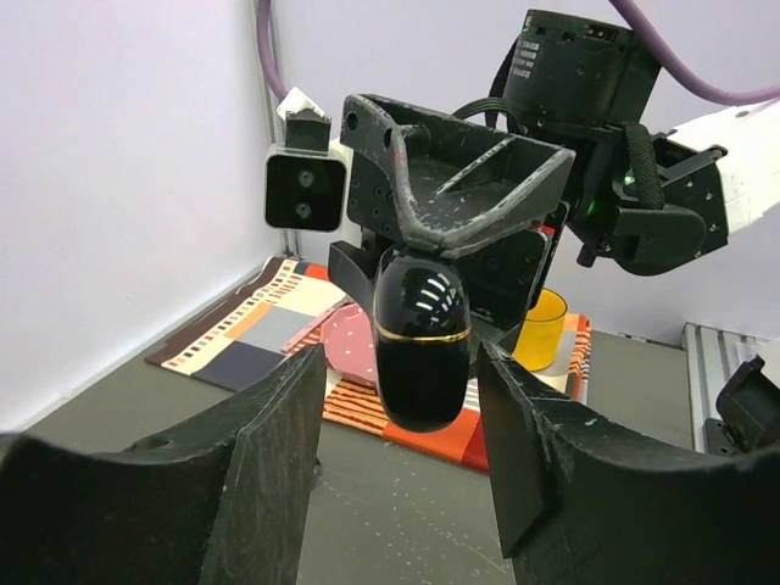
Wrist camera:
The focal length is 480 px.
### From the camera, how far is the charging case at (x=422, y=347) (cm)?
about 10.7 centimetres

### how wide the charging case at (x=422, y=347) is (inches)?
about 0.9 inches

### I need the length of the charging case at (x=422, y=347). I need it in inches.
about 1.7 inches

